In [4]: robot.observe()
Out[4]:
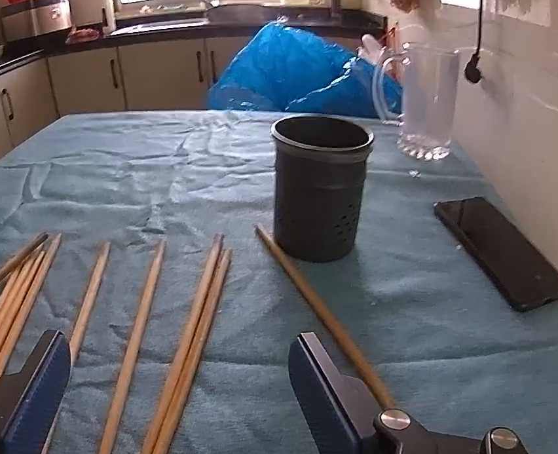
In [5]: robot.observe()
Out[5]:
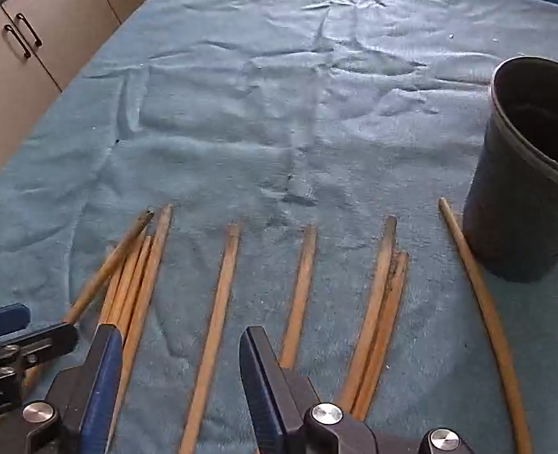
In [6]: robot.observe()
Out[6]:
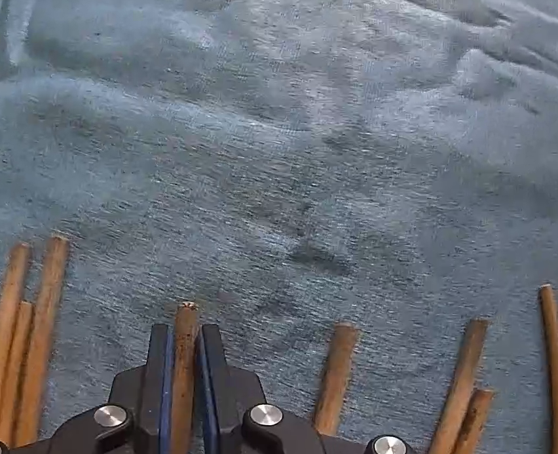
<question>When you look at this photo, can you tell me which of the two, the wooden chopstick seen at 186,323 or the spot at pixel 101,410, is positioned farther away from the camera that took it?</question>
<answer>wooden chopstick seen at 186,323</answer>
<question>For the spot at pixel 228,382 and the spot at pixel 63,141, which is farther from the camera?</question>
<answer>spot at pixel 63,141</answer>
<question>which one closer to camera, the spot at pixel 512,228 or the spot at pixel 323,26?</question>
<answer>spot at pixel 512,228</answer>
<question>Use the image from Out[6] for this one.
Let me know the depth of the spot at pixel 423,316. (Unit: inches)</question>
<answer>5.1</answer>
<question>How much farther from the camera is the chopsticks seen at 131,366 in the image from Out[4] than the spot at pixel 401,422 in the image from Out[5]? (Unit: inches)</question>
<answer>1.7</answer>
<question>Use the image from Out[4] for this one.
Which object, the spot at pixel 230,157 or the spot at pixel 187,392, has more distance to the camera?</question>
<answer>spot at pixel 230,157</answer>
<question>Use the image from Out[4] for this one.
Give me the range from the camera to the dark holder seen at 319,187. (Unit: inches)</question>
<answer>11.6</answer>
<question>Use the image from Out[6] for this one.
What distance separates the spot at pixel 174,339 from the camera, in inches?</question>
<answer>4.8</answer>
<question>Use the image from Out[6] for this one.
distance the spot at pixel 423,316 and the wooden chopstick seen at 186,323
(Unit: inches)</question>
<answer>3.1</answer>
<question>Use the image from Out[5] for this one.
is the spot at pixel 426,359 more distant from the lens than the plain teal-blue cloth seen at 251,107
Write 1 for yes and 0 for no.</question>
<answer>0</answer>
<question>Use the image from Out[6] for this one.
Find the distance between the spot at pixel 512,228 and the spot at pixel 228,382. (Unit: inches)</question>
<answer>4.8</answer>
